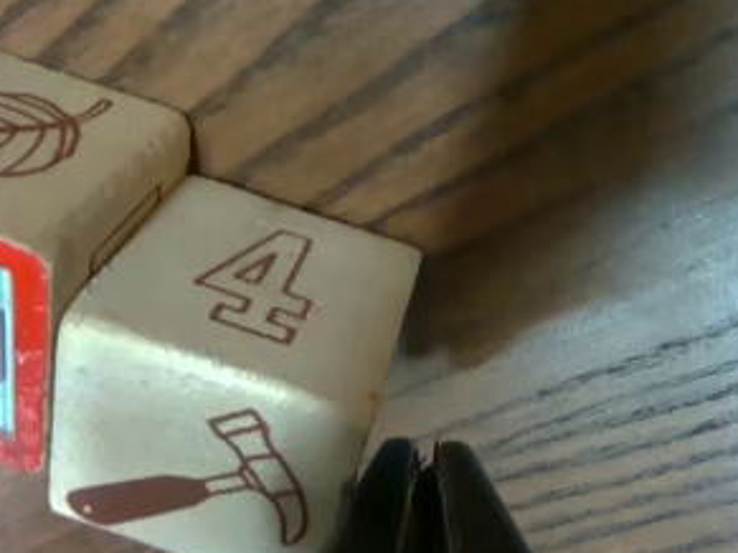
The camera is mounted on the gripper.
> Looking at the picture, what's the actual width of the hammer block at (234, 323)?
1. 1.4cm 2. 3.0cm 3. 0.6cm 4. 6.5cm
2. 3.0cm
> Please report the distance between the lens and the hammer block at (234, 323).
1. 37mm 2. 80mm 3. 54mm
2. 80mm
